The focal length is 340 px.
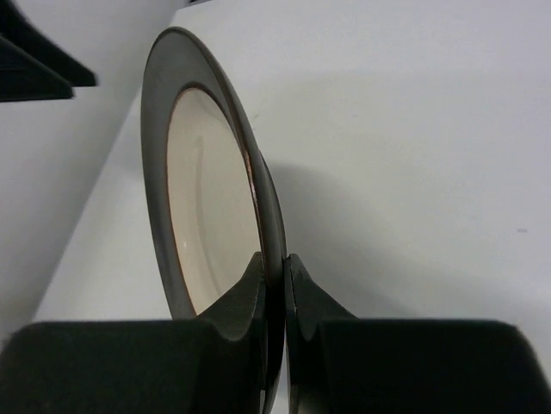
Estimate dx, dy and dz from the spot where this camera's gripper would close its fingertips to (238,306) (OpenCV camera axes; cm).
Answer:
(-0.8, 0.3, -6.2)

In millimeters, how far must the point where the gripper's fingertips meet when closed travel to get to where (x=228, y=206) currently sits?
59

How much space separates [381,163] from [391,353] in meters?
0.280

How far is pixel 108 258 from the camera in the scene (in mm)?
508

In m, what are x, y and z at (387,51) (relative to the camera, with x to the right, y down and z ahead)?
(0.104, -0.156, 0.329)

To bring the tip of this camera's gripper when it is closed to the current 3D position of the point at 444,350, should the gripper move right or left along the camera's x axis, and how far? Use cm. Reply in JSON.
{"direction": "right", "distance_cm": 1.8}

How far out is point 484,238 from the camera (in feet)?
0.758

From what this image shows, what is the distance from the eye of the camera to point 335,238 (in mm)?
299

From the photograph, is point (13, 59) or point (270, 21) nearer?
point (13, 59)

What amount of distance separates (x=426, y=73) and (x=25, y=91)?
1.102 ft

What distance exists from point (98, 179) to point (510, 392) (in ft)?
2.305

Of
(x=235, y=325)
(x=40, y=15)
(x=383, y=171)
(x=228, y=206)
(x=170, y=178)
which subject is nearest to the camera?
(x=235, y=325)

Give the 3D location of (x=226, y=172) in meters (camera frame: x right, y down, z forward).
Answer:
(-0.030, -0.021, 0.187)

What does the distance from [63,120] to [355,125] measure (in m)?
0.579

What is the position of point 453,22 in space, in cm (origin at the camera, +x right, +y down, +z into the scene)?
(15.2, -16.7, 29.7)

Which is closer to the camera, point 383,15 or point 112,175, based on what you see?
point 383,15

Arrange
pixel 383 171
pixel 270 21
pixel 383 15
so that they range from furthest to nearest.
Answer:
1. pixel 270 21
2. pixel 383 15
3. pixel 383 171

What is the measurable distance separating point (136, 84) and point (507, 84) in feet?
2.216

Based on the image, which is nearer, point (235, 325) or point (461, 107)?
point (235, 325)

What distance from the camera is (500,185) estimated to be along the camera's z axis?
235mm

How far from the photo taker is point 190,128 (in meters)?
0.207

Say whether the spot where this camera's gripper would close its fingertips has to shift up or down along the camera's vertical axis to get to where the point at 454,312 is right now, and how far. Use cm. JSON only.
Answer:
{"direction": "down", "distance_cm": 4.7}

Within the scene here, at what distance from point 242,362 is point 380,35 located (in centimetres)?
36.3

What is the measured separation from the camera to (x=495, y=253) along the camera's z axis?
0.224 m

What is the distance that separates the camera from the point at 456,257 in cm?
23.7

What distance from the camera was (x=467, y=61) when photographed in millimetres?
277

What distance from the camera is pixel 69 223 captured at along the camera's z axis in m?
0.680
